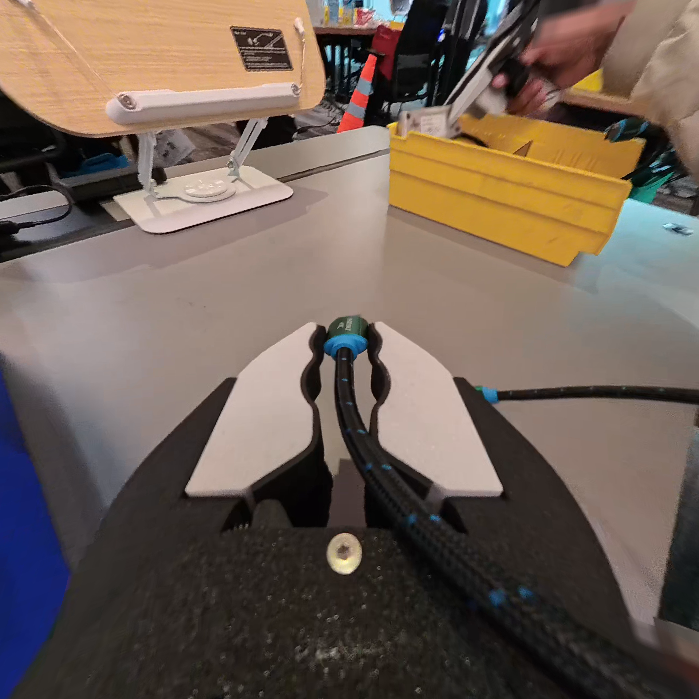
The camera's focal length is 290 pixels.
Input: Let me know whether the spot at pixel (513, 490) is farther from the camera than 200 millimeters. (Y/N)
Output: N
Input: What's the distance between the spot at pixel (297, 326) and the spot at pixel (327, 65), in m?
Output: 5.883 meters
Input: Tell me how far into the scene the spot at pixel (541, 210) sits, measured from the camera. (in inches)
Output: 13.1 inches
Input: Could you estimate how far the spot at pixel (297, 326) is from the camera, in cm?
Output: 27.8 centimeters
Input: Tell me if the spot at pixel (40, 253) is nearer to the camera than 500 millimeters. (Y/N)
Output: Y
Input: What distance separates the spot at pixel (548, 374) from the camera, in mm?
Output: 254 millimeters
